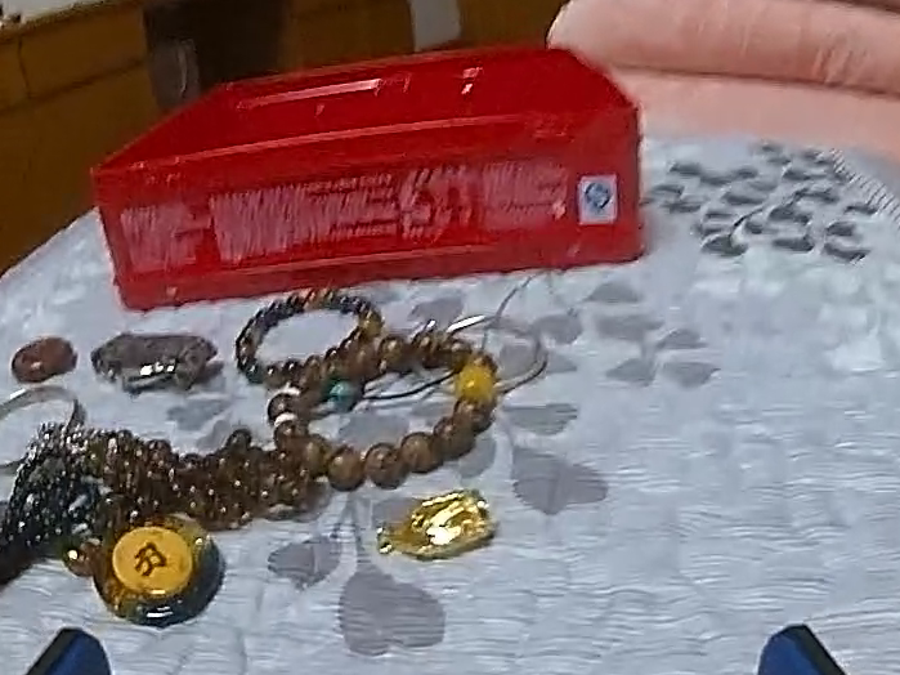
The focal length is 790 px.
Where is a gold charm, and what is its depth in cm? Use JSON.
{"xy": [439, 526], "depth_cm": 20.0}
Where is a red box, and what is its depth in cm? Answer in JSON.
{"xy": [380, 179], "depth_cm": 31.5}
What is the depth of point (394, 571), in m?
0.194
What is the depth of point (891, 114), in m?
0.777
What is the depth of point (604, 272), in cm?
32.9
